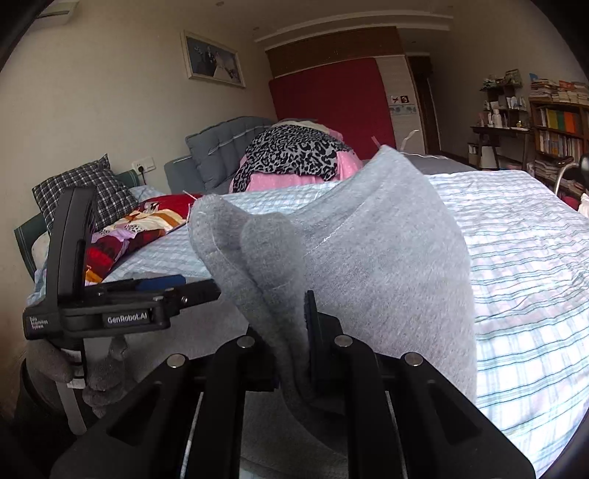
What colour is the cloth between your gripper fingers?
The cloth between your gripper fingers is grey.
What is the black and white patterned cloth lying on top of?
The black and white patterned cloth is lying on top of something pink.
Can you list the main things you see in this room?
Bed, cloth, pillows, framed picture, bookshelf, books, wall socket
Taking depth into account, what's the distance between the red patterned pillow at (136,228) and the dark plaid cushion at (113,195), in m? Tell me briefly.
Looks like 0.343 m.
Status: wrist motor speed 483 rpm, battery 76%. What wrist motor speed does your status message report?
Your status message reports a wrist motor speed of 483 rpm.
